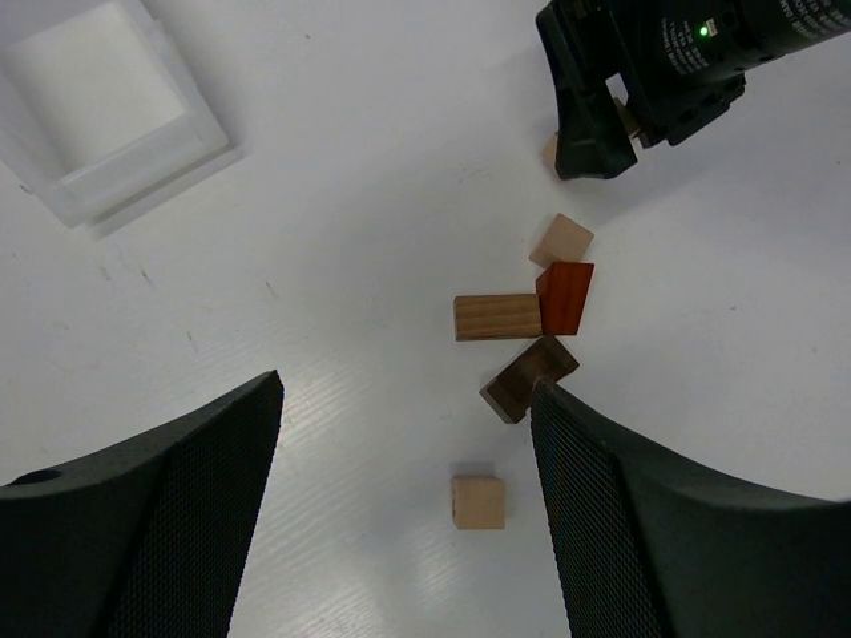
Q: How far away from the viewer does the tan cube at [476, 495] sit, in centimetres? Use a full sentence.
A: In this image, the depth of the tan cube at [476, 495] is roughly 32.3 centimetres.
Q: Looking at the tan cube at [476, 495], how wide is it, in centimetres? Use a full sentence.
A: The real-world width of the tan cube at [476, 495] is close to 3.2 centimetres.
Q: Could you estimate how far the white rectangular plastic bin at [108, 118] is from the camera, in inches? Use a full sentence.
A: The white rectangular plastic bin at [108, 118] has a depth from the camera of 15.1 inches.
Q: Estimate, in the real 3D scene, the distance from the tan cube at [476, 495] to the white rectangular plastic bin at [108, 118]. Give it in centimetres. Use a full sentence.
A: The real-world distance between the tan cube at [476, 495] and the white rectangular plastic bin at [108, 118] is approximately 37.8 centimetres.
